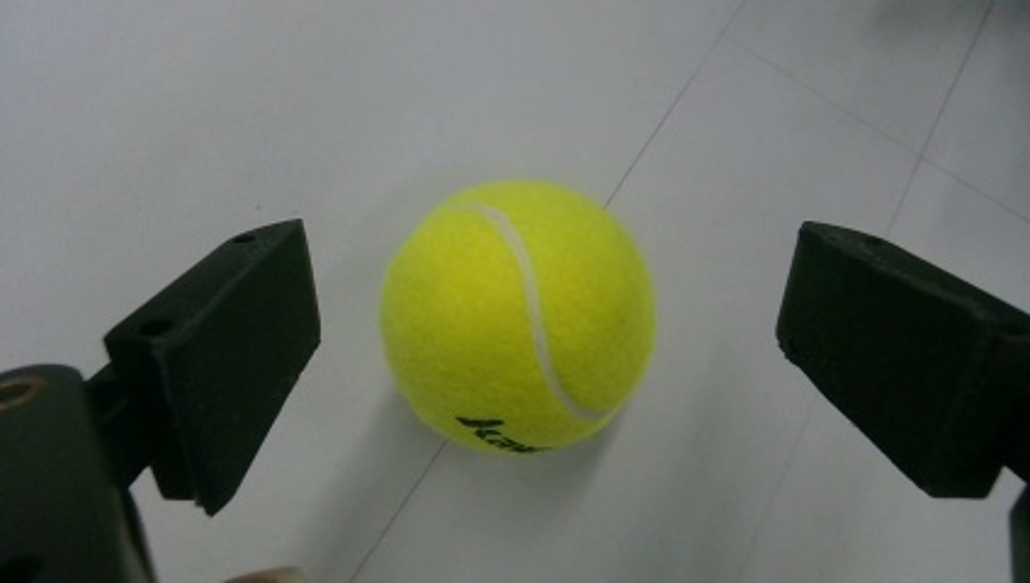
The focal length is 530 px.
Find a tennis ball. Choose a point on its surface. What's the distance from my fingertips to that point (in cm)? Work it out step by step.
Where the fingertips would meet: at (538, 268), depth ≈ 10.8 cm
Tennis ball: at (521, 317), depth ≈ 10.1 cm
Forward = object depth − fingertip depth = 10.1 − 10.8 = -0.7 cm
Right of the fingertips ≈ -0.4 cm
Down from the fingertips ≈ 0.9 cm
Total distance = √(forward² + right² + down²) = √((-0.7)² + (-0.4)² + 0.9²) = 1.2 cm
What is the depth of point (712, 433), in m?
0.164
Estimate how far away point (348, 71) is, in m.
0.186
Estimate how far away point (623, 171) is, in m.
0.189
